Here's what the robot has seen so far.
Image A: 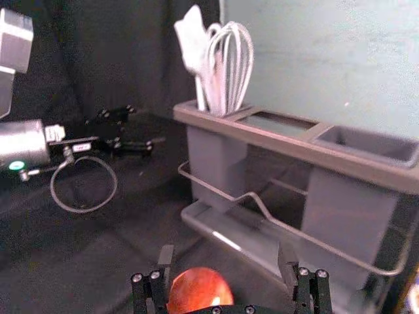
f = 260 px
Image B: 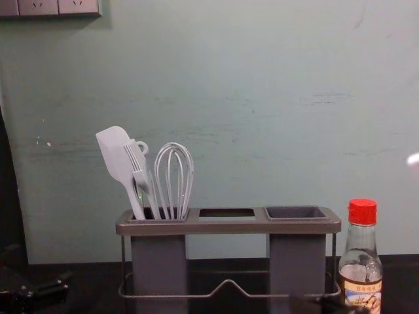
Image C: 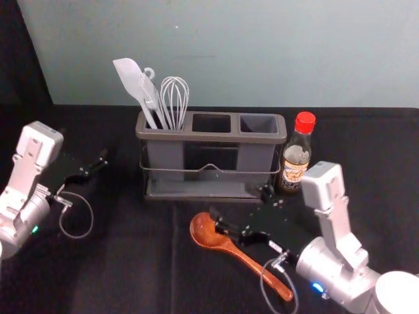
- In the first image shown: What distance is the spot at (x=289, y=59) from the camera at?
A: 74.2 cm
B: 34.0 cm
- A
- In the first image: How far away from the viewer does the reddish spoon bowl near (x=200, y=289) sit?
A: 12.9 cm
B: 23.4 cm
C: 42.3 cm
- B
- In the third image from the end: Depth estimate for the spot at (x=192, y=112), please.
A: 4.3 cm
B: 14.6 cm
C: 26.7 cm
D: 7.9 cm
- C
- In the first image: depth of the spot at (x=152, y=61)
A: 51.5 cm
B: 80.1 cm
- B
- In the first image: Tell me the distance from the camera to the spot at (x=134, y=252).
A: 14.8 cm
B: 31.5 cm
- B
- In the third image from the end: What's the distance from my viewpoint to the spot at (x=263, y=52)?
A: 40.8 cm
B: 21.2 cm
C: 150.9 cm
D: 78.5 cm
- D
